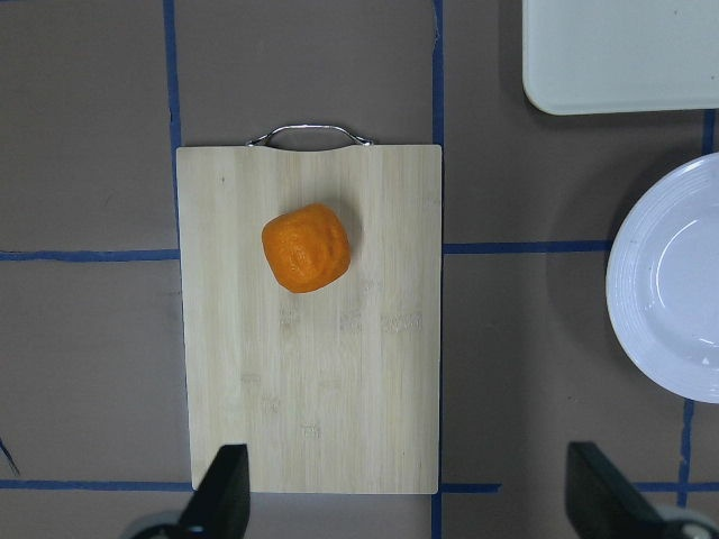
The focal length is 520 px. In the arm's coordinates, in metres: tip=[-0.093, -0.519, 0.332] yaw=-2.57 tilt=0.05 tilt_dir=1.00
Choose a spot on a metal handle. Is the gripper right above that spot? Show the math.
Metal handle: at (263, 140)
Going straight down, the gripper lands at: (391, 289)
Gap right in the picture: about -0.117 m
Gap up in the picture: about 0.137 m
Picture right, in the arm's axes = (cos(yaw), sin(yaw)) = (cos(-2.57), sin(-2.57)) = (-0.841, -0.541)
Picture up, in the arm's axes = (-sin(yaw), cos(yaw)) = (0.541, -0.841)
Move = gap right * picture right + gap up * picture up = -0.117 * (-0.841, -0.541) + 0.137 * (0.541, -0.841) = (0.173, -0.052) m
Target = tip + move = (-0.093, -0.519) + (0.173, -0.052) = (0.080, -0.571) m
Length of the move = sqrt(0.173^2 + (-0.052)^2) = 0.181 m
Lined up (within 0.02 m)? 0.181 >= 0.02, so no
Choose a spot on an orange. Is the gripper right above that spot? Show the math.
Orange: at (306, 241)
Going straight down, the gripper lands at: (391, 289)
Gap right in the picture: about -0.070 m
Gap up in the picture: about 0.049 m
Picture right, in the arm's axes = (cos(yaw), sin(yaw)) = (cos(-2.57), sin(-2.57)) = (-0.841, -0.541)
Picture up, in the arm's axes = (-sin(yaw), cos(yaw)) = (0.541, -0.841)
Move = gap right * picture right + gap up * picture up = -0.070 * (-0.841, -0.541) + 0.049 * (0.541, -0.841) = (0.085, -0.003) m
Target = tip + move = (-0.093, -0.519) + (0.085, -0.003) = (-0.008, -0.522) m
Length of the move = sqrt(0.085^2 + (-0.003)^2) = 0.085 m
Lined up (within 0.02 m)? 0.085 >= 0.02, so no
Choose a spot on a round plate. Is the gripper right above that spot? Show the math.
Round plate: at (663, 272)
Going straight down, the gripper lands at: (391, 289)
Gap right in the picture: about 0.242 m
Gap up in the picture: about 0.017 m
Picture right, in the arm's axes = (cos(yaw), sin(yaw)) = (cos(-2.57), sin(-2.57)) = (-0.841, -0.541)
Picture up, in the arm's axes = (-sin(yaw), cos(yaw)) = (0.541, -0.841)
Move = gap right * picture right + gap up * picture up = 0.242 * (-0.841, -0.541) + 0.017 * (0.541, -0.841) = (-0.194, -0.145) m
Target = tip + move = (-0.093, -0.519) + (-0.194, -0.145) = (-0.287, -0.664) m
Length of the move = sqrt((-0.194)^2 + (-0.145)^2) = 0.242 m
Lined up (within 0.02 m)? 0.242 >= 0.02, so no
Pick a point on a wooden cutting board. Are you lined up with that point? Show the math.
Wooden cutting board: at (320, 378)
Going straight down, the gripper lands at: (391, 289)
Gap right in the picture: about -0.067 m
Gap up in the picture: about -0.085 m
Picture right, in the arm's axes = (cos(yaw), sin(yaw)) = (cos(-2.57), sin(-2.57)) = (-0.841, -0.541)
Picture up, in the arm's axes = (-sin(yaw), cos(yaw)) = (0.541, -0.841)
Move = gap right * picture right + gap up * picture up = -0.067 * (-0.841, -0.541) + (-0.085) * (0.541, -0.841) = (0.010, 0.108) m
Target = tip + move = (-0.093, -0.519) + (0.010, 0.108) = (-0.083, -0.411) m
Length of the move = sqrt(0.010^2 + 0.108^2) = 0.108 m
Lined up (within 0.02 m)? 0.108 >= 0.02, so no
